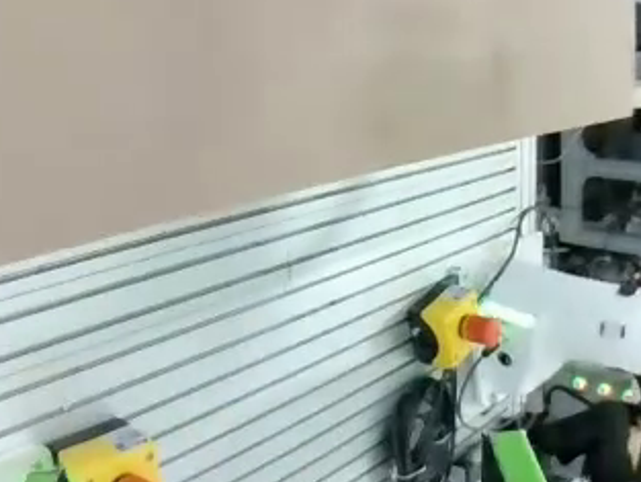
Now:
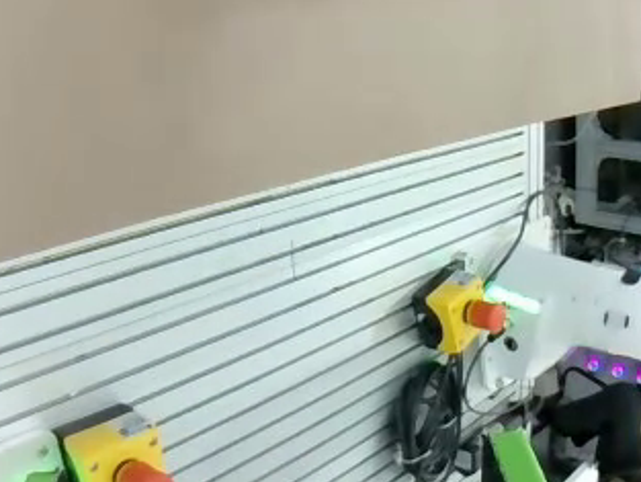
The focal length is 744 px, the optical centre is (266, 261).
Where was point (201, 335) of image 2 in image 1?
[197, 348]
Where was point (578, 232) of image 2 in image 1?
[563, 251]
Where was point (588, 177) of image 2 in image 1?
[573, 196]
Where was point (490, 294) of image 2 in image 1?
[484, 309]
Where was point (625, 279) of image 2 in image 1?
[621, 292]
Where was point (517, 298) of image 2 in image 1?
[511, 313]
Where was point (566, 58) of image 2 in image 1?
[561, 72]
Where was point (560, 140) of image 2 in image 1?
[545, 159]
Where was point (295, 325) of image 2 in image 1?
[291, 339]
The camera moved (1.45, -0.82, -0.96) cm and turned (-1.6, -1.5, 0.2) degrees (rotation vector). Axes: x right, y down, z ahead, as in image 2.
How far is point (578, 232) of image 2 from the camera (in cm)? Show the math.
Same point in image 1: (563, 251)
Lens distortion: too large to triangulate
Depth ≈ 281.4 cm
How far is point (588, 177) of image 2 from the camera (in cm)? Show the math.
Same point in image 1: (573, 196)
Lens distortion: too large to triangulate
Depth ≈ 255.2 cm
